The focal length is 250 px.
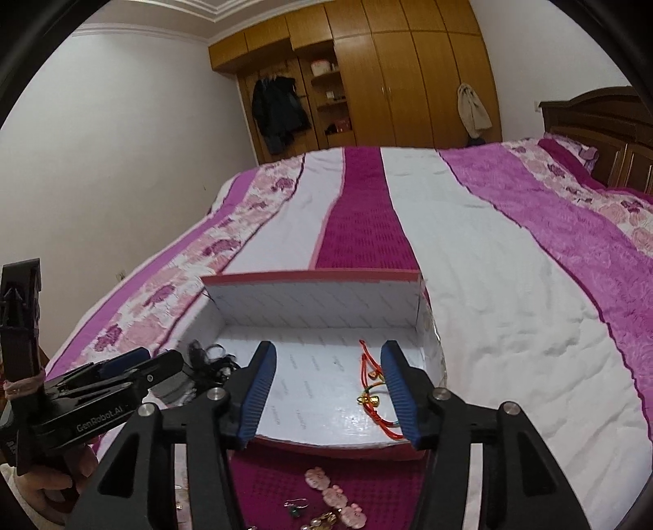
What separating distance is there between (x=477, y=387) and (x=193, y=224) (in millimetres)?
2311

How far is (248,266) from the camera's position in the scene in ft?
1.599

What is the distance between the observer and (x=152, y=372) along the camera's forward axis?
138mm

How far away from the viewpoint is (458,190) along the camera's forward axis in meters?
0.693

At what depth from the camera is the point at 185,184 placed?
72.54 inches

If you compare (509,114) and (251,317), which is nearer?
(251,317)

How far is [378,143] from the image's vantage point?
2.161 metres

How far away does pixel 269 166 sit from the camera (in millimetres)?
1188

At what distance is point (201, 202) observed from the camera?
2.059 m

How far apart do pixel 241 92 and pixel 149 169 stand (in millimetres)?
1927

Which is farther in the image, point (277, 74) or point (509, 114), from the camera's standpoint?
point (277, 74)

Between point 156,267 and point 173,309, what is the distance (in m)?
0.340

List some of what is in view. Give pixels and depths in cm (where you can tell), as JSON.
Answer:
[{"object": "black feathered hair clip", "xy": [212, 359]}, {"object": "wardrobe", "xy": [388, 82], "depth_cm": 176.5}]

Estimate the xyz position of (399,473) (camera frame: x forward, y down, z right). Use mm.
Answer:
(145, 147, 56)

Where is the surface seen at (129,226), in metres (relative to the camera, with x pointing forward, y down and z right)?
(1.325, -0.394, -1.390)

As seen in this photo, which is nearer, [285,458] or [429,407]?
[429,407]

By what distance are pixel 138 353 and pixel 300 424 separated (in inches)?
6.53

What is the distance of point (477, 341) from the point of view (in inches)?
8.94
